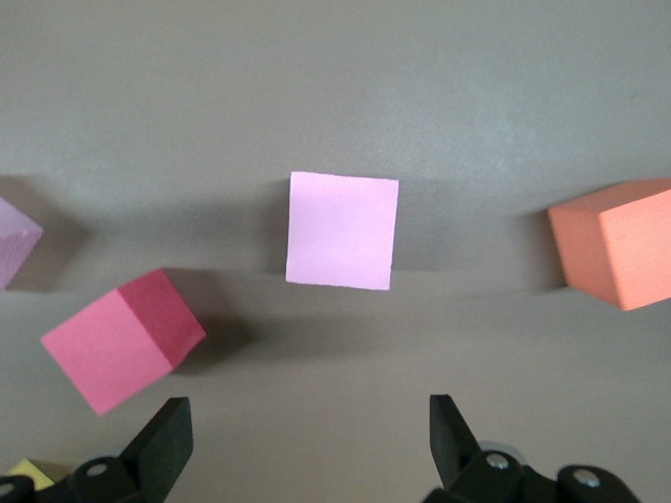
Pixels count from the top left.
Which side of the orange block at x=613, y=242, right or left in the image, would need padding to protect it from a sideways knock against the red block at x=121, y=339?
[1] left
[2] right
1
To push the orange block at x=613, y=242 away from the red block at x=121, y=339, which side of the orange block at x=613, y=242 does my hand go on, left or right, from the camera's view?
[1] right
[2] left
2
